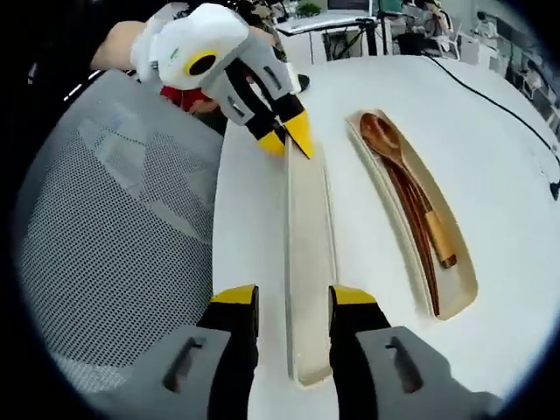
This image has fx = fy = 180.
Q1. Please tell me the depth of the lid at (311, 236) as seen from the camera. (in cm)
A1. 13.0 cm.

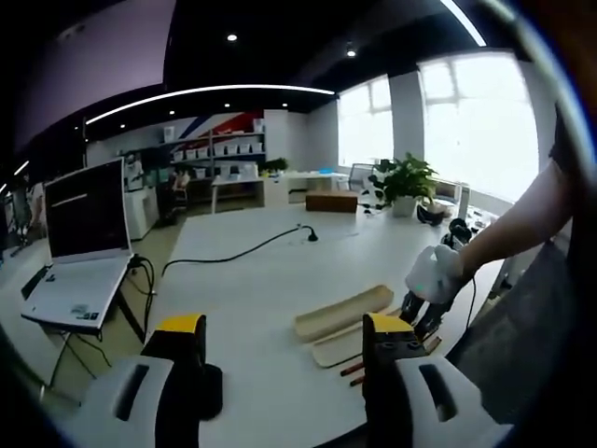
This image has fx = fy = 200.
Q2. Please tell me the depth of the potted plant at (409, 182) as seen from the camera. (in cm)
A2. 97.4 cm.

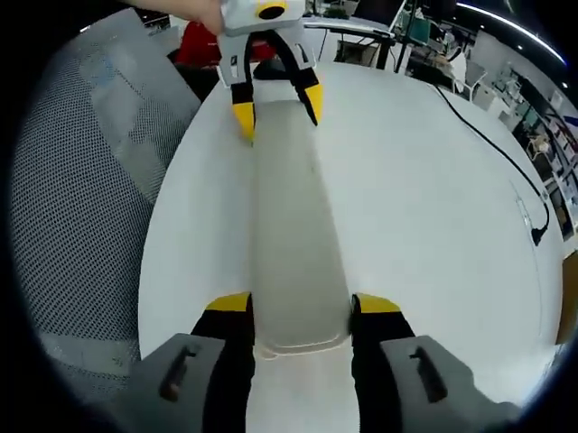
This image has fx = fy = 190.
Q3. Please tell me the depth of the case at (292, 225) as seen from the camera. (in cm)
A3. 12.0 cm.

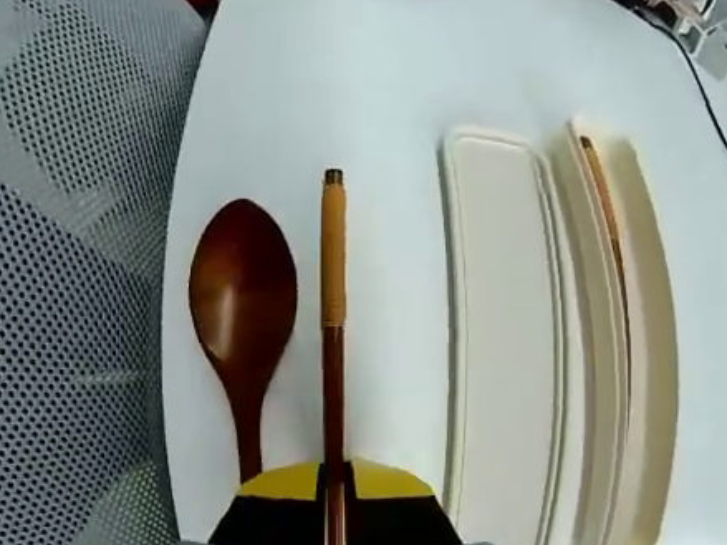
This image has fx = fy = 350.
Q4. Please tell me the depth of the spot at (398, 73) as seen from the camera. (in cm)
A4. 16.7 cm.

